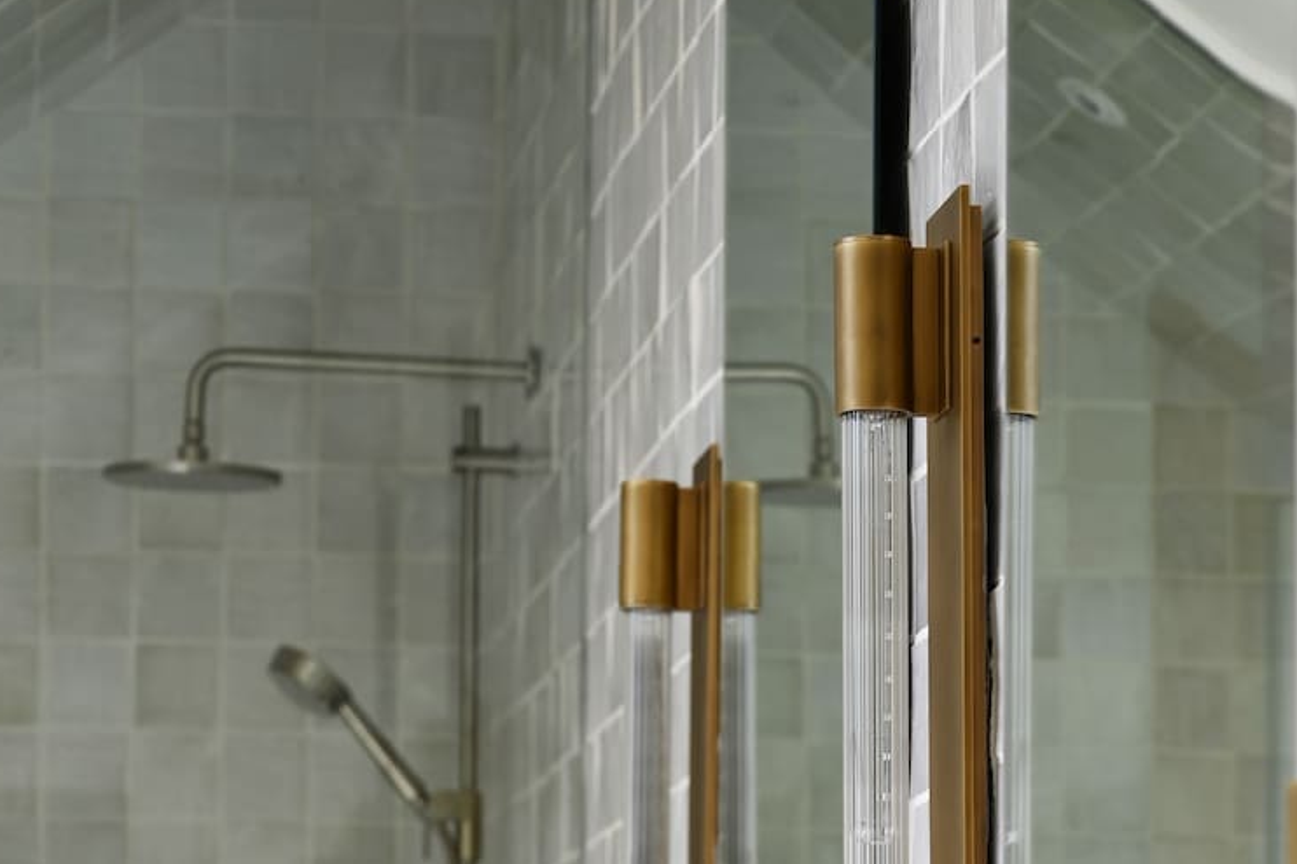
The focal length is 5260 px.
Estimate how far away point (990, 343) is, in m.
3.243
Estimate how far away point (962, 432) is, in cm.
324.9
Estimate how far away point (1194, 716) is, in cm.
285.4
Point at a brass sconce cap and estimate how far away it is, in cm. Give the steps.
Pixel: (874, 326)
Edge pixels: (873, 240), (874, 411)
Span in pixels = sqrt((874 - 873)^2 + (411 - 240)^2) = 171 px
Real span: about 10.7 cm
Depth = focal length * real span / span in pixels = 5260 * 10.7 / 171 = 329.1 cm
